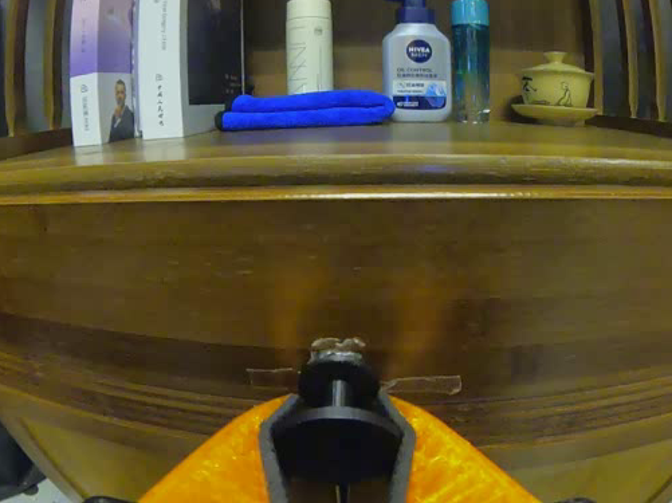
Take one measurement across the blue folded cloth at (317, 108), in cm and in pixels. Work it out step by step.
Real size ≈ 13.5 cm
Edges: (220, 114), (394, 105)
Size in the image = √((394 - 220)² + (114 - 105)²) = 174 px
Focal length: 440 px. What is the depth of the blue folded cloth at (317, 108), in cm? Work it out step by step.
Depth = focal length × real size / size in the image = 440 × 13.5 / 174 = 34.1 cm
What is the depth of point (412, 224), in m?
0.142
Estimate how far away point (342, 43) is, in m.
0.452
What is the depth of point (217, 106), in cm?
35.3
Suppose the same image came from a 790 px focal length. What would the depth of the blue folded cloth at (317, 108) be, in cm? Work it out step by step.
Depth = focal length × real size / size in the image = 790 × 13.5 / 174 = 61.3 cm
